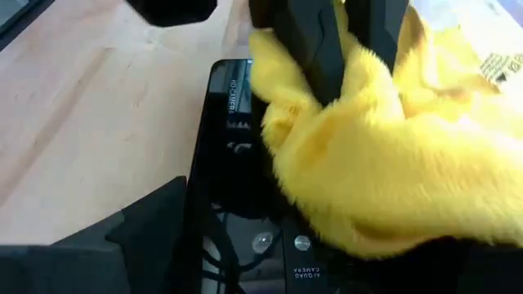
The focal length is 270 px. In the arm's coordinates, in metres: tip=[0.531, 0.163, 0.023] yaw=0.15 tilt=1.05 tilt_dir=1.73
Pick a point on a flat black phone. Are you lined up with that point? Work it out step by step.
Flat black phone: pixel (233, 147)
Going straight down, the gripper lands at: (285, 192)
Error right in the picture ~ -0.022 m
Error up in the picture ~ 0.021 m
Picture right, in the arm's axes = (cos(yaw), sin(yaw)) = (cos(0.15), sin(0.15)) = (0.989, 0.149)
Picture up, in the arm's axes = (-sin(yaw), cos(yaw)) = (-0.149, 0.989)
Move = error right * picture right + error up * picture up = -0.022 * (0.989, 0.149) + 0.021 * (-0.149, 0.989) = (-0.025, 0.017) m
Target = tip + move = (0.531, 0.163) + (-0.025, 0.017) = (0.506, 0.180) m
Length of the move = sqrt((-0.025)**2 + 0.017**2) = 0.030 m
Lined up (within 0.02 m)? 0.030 >= 0.02, so no
